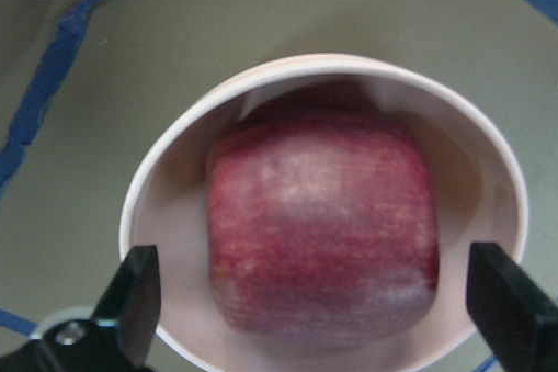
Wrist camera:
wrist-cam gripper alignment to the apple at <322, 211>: right: 0 inches and up: 1 inch
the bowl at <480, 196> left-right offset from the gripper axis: right: 2 inches
